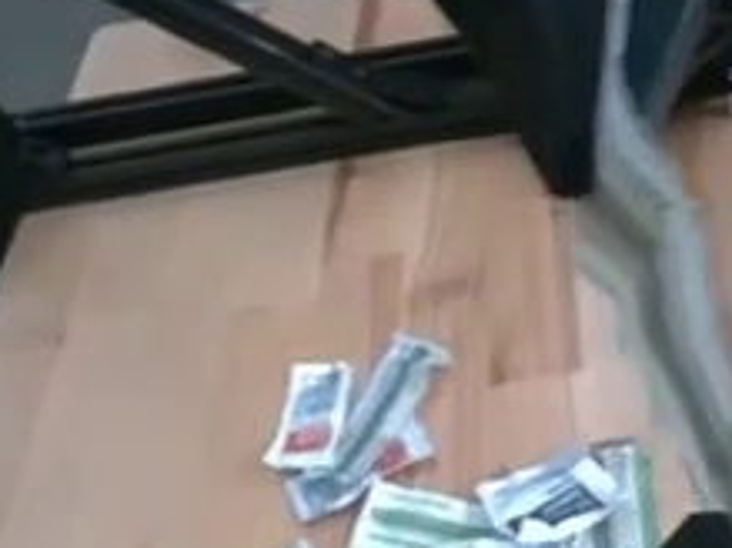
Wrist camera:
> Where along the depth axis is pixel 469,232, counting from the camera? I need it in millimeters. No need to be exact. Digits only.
566
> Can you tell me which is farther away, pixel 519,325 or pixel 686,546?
pixel 519,325
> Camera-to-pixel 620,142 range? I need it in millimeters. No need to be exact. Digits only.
118
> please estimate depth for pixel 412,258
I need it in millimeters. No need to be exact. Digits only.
565
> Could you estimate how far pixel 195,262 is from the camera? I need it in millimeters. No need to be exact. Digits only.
615
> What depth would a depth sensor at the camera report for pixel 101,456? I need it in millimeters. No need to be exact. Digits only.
535
